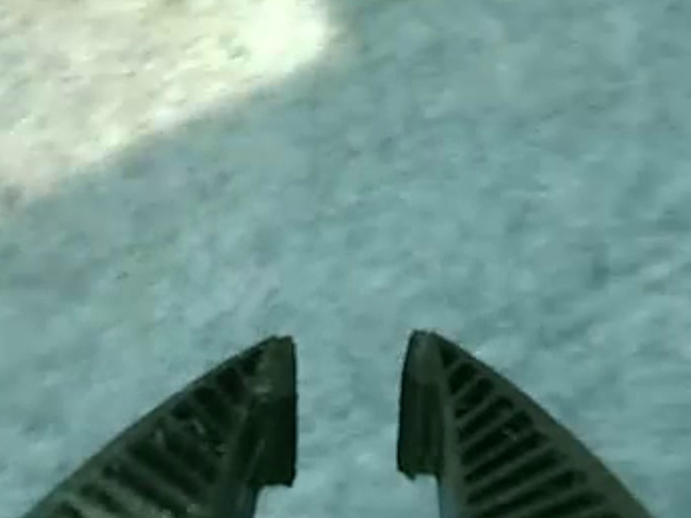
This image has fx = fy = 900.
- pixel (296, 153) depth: 17.8 cm
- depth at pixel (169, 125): 18.3 cm
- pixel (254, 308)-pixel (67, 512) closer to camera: pixel (67, 512)
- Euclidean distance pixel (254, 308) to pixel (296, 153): 3.2 cm
